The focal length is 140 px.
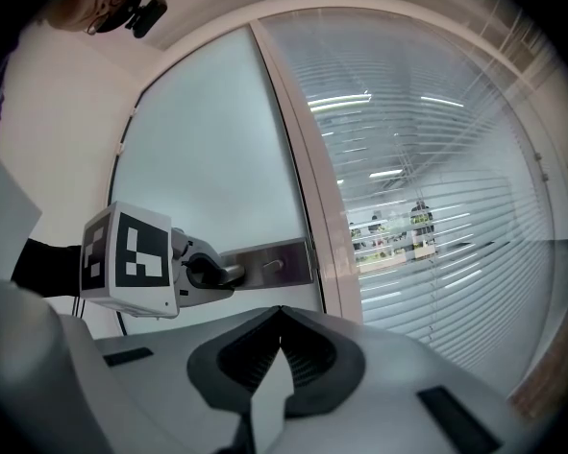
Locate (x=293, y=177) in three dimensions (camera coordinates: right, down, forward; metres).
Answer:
(0.017, -0.091, 0.256)

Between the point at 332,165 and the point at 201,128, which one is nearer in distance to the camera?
the point at 332,165

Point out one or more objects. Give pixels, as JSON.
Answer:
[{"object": "plate", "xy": [274, 264]}]

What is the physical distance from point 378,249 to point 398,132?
0.232 metres

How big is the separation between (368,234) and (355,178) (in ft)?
0.315

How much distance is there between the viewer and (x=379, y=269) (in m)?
0.205

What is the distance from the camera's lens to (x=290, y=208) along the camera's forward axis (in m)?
0.255

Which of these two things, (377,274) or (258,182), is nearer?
(377,274)

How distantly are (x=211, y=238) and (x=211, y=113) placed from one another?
0.351 m

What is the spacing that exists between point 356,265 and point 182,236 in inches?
8.99

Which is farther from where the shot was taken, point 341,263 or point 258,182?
point 258,182

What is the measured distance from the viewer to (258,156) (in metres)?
0.278

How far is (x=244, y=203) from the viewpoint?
27.8 cm

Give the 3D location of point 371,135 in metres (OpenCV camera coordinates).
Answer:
(0.162, -0.172, 0.224)

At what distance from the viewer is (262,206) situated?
0.268 m

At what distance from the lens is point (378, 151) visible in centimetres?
22.0

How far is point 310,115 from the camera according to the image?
22.8cm

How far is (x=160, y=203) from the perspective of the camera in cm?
33.9
